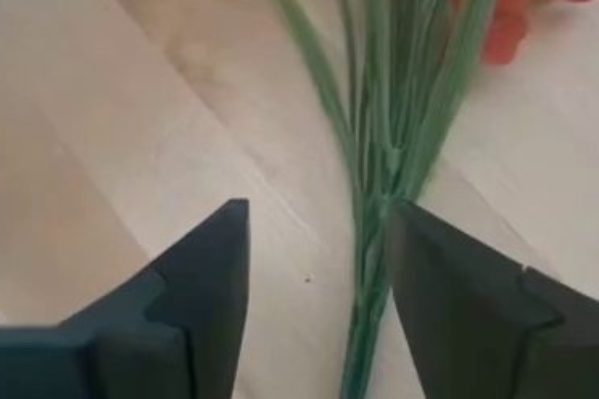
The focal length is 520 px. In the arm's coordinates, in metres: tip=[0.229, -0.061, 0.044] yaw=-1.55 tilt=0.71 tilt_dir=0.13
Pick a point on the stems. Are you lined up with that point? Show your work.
Stems: at (366, 325)
Spot straight below the gripper: (312, 269)
Gap right in the picture: about 0.017 m
Gap up in the picture: about -0.018 m
Picture right, in the arm's axes = (cos(yaw), sin(yaw)) = (cos(-1.55), sin(-1.55)) = (0.021, -1.000)
Picture up, in the arm's axes = (-sin(yaw), cos(yaw)) = (1.000, 0.021)
Move = gap right * picture right + gap up * picture up = 0.017 * (0.021, -1.000) + (-0.018) * (1.000, 0.021) = (-0.018, -0.017) m
Target = tip + move = (0.229, -0.061) + (-0.018, -0.017) = (0.211, -0.078) m
Length of the move = sqrt((-0.018)^2 + (-0.017)^2) = 0.025 m
Lined up (within 0.02 m)? 0.025 >= 0.02, so no
